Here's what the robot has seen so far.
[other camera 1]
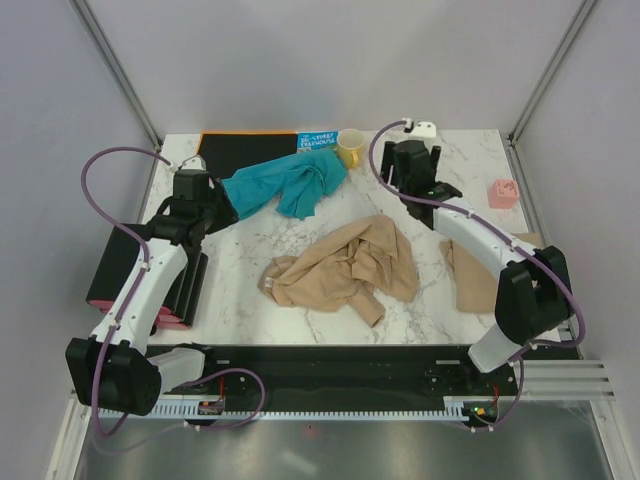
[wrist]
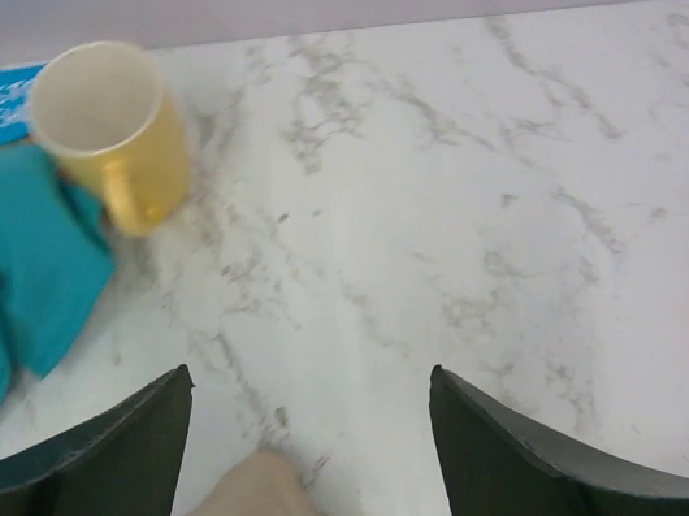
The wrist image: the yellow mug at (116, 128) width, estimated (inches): 3.2
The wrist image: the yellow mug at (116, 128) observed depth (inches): 13.2
